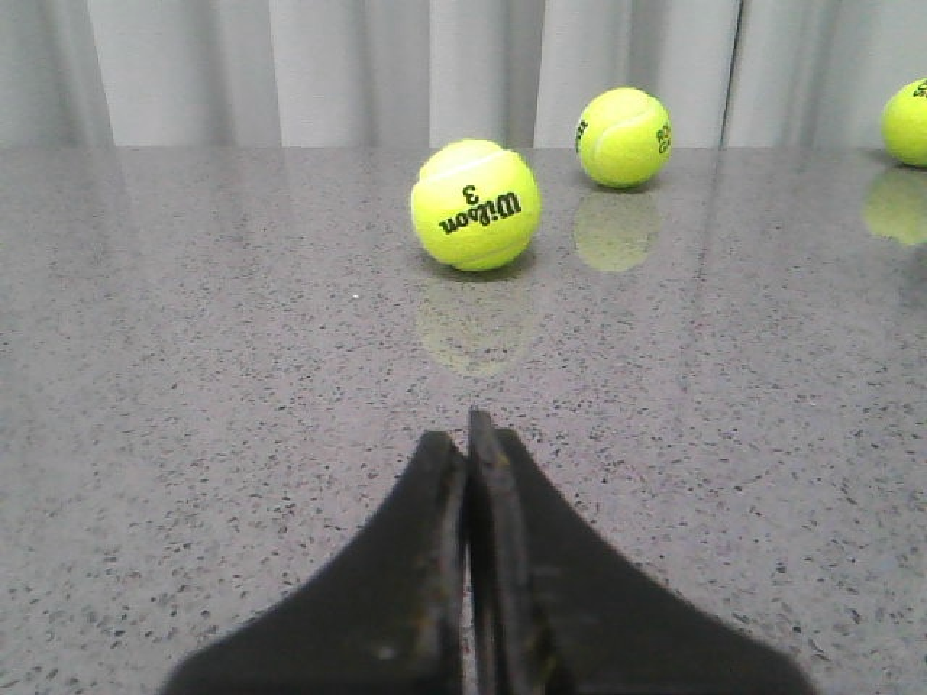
> The ball at (474, 191): how wide (meters)? Number only.
0.067
